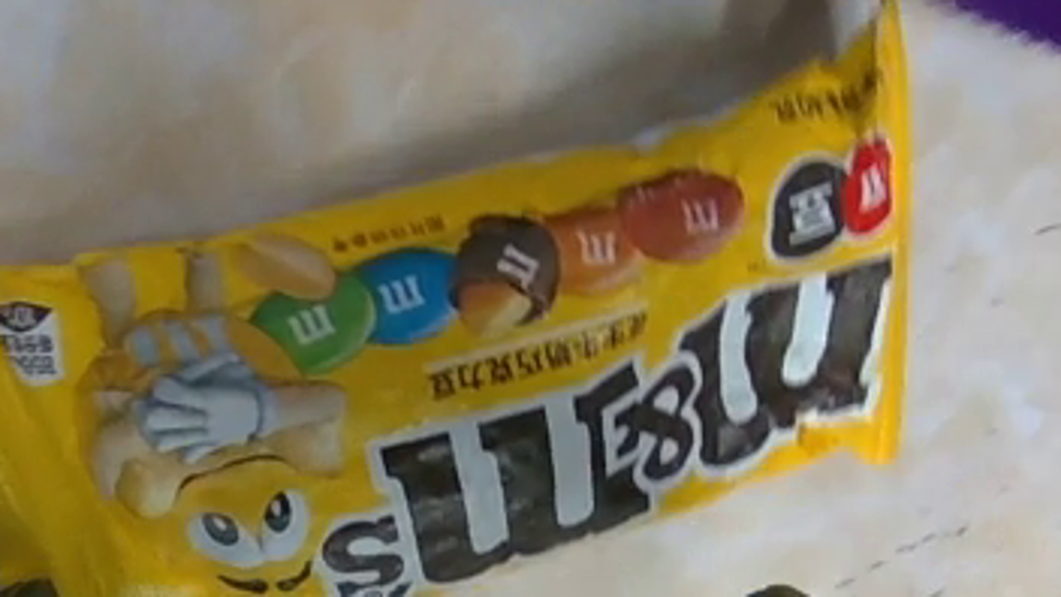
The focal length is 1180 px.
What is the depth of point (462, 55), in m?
0.142
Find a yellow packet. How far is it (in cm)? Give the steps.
Pixel: (266, 435)
Opposite edges: (391, 194), (500, 561)
Size in the image = sqrt((500 - 391)^2 + (561 - 194)^2) = 383 px
Real size ≈ 4.5 cm
Distance from the camera = focal length * real size / size in the image = 1180 * 4.5 / 383 = 13.9 cm
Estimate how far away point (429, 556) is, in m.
0.140
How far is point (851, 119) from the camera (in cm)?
14.1
